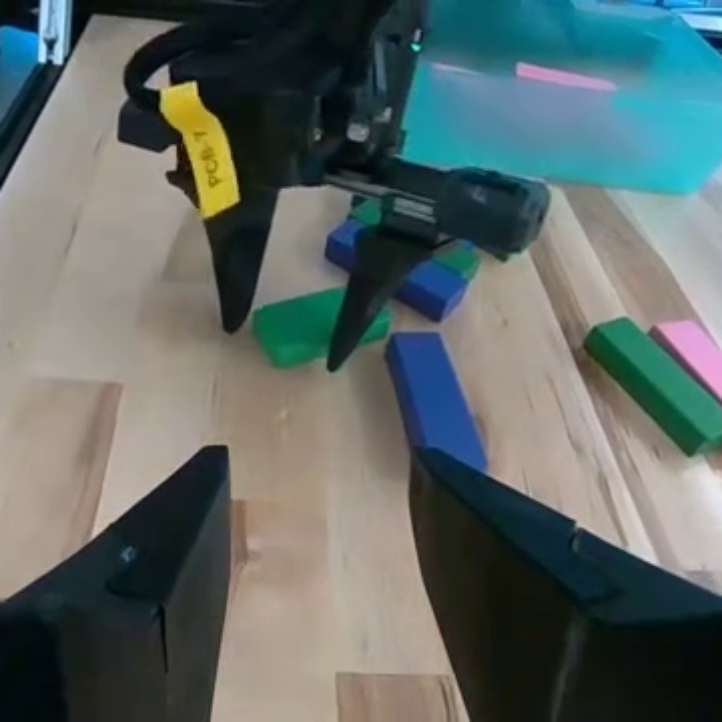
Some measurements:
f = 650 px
- Will the fingertips stop short of the blue block near column 430, row 392 if the gripper is pushed forward 0.27m? Write 1 for yes and 0 for no.
- 0
- would the gripper's fingertips end up beyond the green block near column 696, row 422 after going 0.07m forward? Write 1 for yes and 0 for no.
- 0
- When the green block near column 696, row 422 is moved to the blue block near column 430, row 392, does it go right or left in the photo?
- Left.
